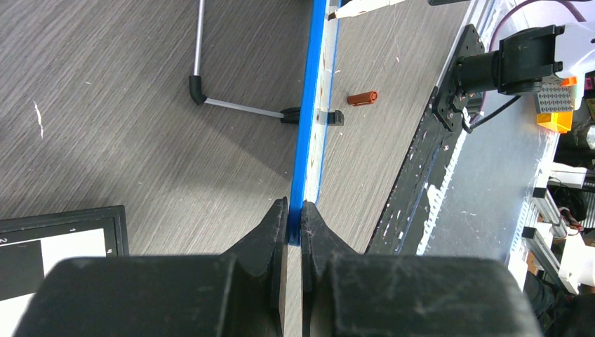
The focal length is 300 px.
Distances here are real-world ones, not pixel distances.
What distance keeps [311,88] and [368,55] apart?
316mm

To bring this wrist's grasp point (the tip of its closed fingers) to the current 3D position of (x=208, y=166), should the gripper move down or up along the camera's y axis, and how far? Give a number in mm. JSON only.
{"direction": "up", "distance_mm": 21}

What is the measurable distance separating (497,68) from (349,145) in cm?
28.3

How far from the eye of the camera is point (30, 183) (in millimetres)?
213

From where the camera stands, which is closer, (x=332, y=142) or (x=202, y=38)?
(x=202, y=38)

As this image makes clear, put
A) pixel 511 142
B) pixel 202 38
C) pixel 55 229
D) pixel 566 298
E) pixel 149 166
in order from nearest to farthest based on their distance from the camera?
1. pixel 55 229
2. pixel 149 166
3. pixel 202 38
4. pixel 511 142
5. pixel 566 298

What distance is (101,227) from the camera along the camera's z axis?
22.3 centimetres

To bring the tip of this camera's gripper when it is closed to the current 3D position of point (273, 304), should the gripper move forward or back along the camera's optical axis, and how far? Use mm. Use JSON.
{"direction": "back", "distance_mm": 97}

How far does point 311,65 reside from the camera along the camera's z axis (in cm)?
13.0

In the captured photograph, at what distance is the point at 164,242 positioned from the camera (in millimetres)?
267

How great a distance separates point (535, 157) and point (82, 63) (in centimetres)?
96.4

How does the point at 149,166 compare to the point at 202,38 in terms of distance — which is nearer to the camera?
the point at 149,166

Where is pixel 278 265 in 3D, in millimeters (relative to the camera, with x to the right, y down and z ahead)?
(-4, 22, 71)

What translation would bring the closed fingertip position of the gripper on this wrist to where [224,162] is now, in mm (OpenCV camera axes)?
(-69, -26, 147)

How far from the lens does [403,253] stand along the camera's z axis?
1.537 feet

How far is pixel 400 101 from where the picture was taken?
1.478 feet

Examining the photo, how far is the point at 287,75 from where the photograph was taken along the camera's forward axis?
0.332m

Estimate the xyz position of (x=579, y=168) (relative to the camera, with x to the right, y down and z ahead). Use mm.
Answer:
(2795, -24, 2970)

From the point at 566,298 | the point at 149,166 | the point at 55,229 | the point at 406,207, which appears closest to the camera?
the point at 55,229

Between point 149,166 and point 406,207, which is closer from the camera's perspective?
point 149,166

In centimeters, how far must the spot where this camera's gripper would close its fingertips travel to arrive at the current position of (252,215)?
17.5

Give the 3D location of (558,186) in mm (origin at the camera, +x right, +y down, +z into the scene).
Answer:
(2804, 170, 3218)

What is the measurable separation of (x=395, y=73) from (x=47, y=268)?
0.444m

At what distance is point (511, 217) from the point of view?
0.708 m

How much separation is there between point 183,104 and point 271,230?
0.209 metres

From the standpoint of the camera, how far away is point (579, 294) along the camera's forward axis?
89.7 cm

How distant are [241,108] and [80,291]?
28.2 cm
